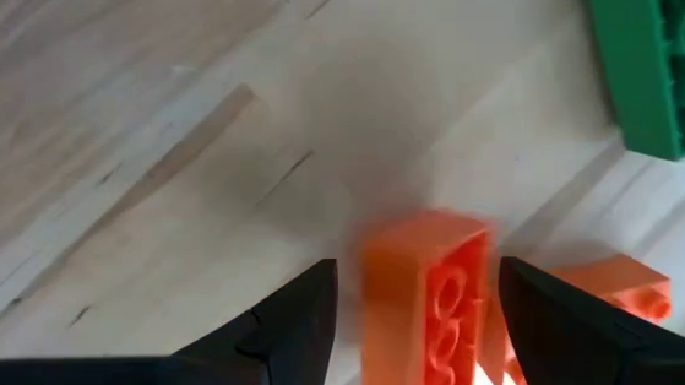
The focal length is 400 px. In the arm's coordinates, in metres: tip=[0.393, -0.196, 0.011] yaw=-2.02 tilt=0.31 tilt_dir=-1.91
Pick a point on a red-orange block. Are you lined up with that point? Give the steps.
Red-orange block: at (424, 314)
Going straight down, the gripper lands at: (423, 273)
Error right in the picture ~ -0.004 m
Error up in the picture ~ -0.005 m
Picture right, in the arm's axes = (cos(yaw), sin(yaw)) = (cos(-2.02), sin(-2.02)) = (-0.434, -0.901)
Picture up, in the arm's axes = (-sin(yaw), cos(yaw)) = (0.901, -0.434)
Move = error right * picture right + error up * picture up = -0.004 * (-0.434, -0.901) + (-0.005) * (0.901, -0.434) = (-0.003, 0.006) m
Goal = tip + move = (0.393, -0.196) + (-0.003, 0.006) = (0.390, -0.190) m
Distance to move = sqrt((-0.003)**2 + 0.006**2) = 0.007 m
Lined up (within 0.02 m)? 0.007 < 0.02, so yes
